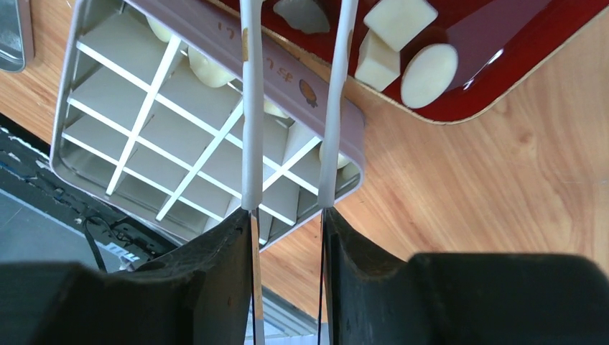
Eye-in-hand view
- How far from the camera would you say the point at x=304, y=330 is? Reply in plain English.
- 59.4 centimeters from the camera.
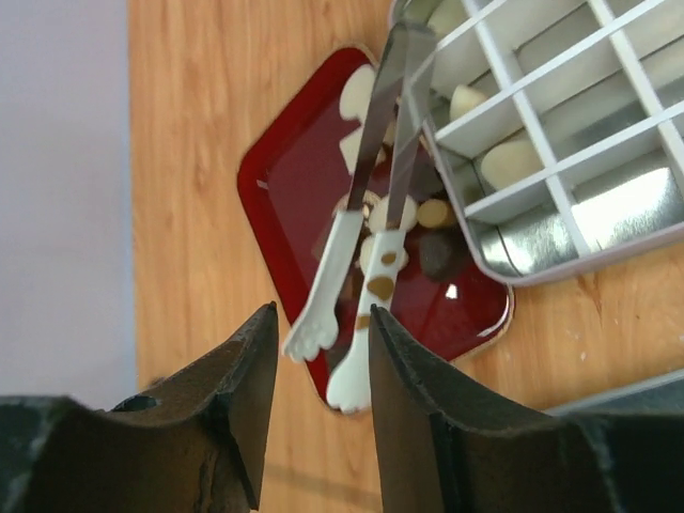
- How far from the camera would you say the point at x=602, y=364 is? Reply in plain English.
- 24.5 centimeters from the camera.
